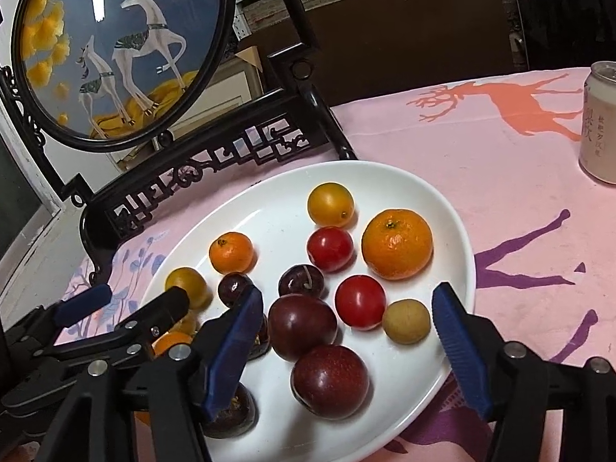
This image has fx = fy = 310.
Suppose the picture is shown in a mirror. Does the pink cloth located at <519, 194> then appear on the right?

no

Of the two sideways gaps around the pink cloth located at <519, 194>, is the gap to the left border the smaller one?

no

